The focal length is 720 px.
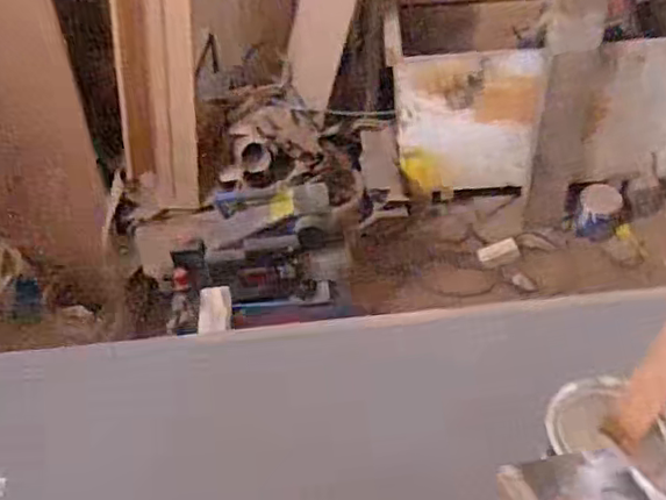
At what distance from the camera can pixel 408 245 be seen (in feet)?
6.850

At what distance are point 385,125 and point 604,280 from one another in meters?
0.776

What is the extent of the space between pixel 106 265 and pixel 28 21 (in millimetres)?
662

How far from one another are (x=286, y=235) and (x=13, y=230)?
33.75 inches

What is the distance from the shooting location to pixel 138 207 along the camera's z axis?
1.974 meters

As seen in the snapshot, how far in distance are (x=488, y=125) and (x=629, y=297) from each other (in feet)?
4.085

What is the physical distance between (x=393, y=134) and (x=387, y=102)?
88 millimetres

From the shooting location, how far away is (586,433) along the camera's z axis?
0.653 metres

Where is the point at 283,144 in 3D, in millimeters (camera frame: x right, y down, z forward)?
(-133, -281, 1914)

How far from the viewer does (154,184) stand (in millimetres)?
1933

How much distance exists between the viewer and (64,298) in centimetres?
200.9

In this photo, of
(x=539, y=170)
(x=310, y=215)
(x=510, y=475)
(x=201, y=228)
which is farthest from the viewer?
(x=539, y=170)

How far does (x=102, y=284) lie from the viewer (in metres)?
2.027

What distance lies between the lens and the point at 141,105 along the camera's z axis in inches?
71.19

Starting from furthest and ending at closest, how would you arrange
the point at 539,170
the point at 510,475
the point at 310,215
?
1. the point at 539,170
2. the point at 310,215
3. the point at 510,475

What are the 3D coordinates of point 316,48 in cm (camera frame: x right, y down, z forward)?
(-4.4, -54.6, 194.0)

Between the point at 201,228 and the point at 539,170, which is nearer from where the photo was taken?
the point at 201,228

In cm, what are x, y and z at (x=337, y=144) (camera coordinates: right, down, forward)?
(1.3, -29.0, 197.2)

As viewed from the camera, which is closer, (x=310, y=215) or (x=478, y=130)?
(x=310, y=215)

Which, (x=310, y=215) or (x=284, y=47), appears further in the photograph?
(x=284, y=47)

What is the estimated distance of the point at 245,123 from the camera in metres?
1.886

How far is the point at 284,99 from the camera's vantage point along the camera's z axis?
1.949 m

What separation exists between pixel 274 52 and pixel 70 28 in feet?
1.719
